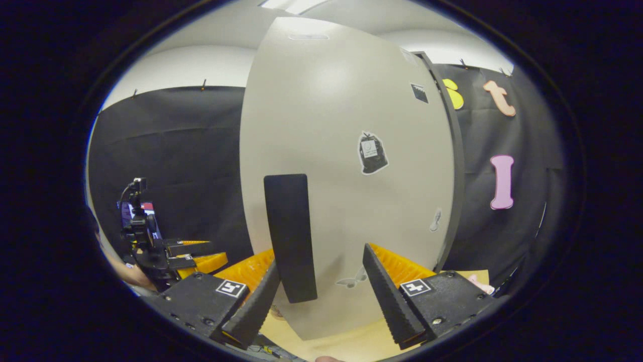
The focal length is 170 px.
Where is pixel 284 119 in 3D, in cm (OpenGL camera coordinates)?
(-3.6, 6.9, -13.5)

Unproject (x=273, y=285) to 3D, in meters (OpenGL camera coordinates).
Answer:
(-0.037, -0.086, -0.093)

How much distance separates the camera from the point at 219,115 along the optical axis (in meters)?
0.87

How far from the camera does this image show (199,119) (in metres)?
0.80

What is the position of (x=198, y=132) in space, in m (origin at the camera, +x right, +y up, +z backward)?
(-0.885, 0.420, -0.822)

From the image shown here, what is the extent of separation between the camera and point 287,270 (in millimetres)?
112

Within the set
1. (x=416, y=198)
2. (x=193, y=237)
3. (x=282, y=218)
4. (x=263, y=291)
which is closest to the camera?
(x=263, y=291)

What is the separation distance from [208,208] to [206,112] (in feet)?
2.58

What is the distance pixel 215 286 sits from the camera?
2.26 inches

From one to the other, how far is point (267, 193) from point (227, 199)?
3.148 ft

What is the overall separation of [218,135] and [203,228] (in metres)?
0.75

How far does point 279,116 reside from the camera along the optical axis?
133 mm

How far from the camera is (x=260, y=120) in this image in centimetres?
12.7

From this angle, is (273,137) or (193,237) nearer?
(273,137)

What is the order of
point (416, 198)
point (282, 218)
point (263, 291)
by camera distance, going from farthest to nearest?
point (416, 198)
point (282, 218)
point (263, 291)

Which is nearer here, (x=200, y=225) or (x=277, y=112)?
(x=277, y=112)

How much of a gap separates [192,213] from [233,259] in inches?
18.49

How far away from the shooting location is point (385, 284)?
7.9cm

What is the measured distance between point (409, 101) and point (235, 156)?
38.98 inches

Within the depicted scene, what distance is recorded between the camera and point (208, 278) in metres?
0.06

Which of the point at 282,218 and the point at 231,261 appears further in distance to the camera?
the point at 231,261

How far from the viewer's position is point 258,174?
0.427 ft

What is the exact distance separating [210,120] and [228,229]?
0.86 meters
